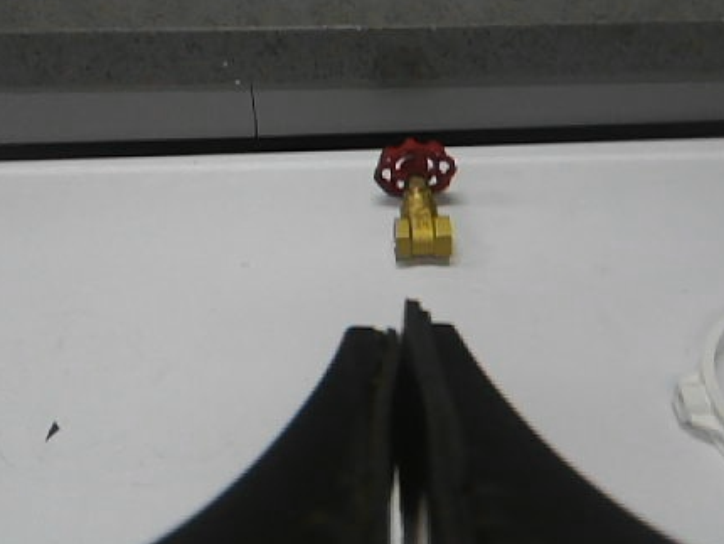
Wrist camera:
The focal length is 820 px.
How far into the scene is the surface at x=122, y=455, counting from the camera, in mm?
400 mm
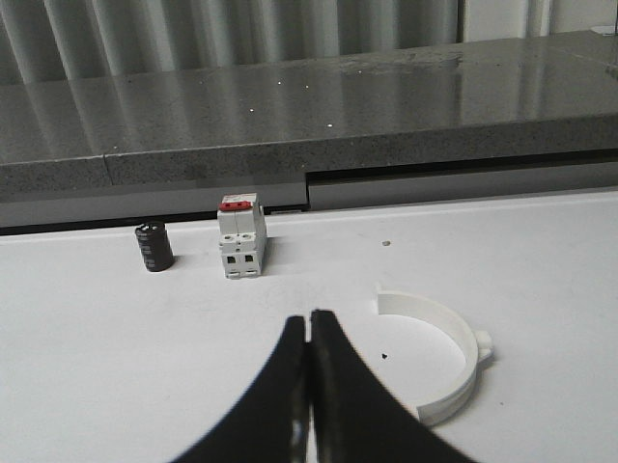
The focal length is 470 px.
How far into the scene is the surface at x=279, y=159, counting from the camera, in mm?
547 mm
